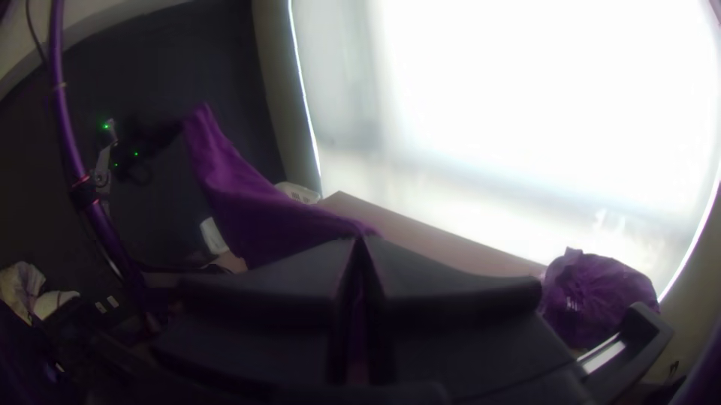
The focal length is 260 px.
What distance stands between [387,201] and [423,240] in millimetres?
421

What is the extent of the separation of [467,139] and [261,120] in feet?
5.069

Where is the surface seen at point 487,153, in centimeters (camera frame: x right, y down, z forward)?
(41.1, -6.1, 76.8)

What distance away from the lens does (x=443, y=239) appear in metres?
0.805

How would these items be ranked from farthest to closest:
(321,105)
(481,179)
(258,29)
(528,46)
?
(258,29)
(321,105)
(481,179)
(528,46)

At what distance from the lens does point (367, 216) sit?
1.008 meters

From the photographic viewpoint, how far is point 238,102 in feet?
5.517

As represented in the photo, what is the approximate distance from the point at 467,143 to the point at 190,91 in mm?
1699

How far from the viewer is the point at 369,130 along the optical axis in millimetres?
1146

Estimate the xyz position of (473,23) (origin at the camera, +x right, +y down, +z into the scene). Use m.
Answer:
(0.337, -0.447, 0.629)

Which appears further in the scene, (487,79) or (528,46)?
(487,79)

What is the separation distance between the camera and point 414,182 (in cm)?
105.9

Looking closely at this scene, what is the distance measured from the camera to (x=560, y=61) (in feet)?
1.592

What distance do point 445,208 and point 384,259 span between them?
3.214ft

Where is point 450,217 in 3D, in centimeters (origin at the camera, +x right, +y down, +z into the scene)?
(35.4, 18.3, 97.6)

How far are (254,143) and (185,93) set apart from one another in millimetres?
664

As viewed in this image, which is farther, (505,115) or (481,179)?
(481,179)

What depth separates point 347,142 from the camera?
4.255ft

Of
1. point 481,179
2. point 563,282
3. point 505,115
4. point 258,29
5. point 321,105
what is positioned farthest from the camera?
point 258,29

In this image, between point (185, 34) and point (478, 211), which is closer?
point (478, 211)

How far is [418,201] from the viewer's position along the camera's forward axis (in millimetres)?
1075

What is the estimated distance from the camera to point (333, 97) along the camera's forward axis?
1248 millimetres

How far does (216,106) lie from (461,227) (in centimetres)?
168.7
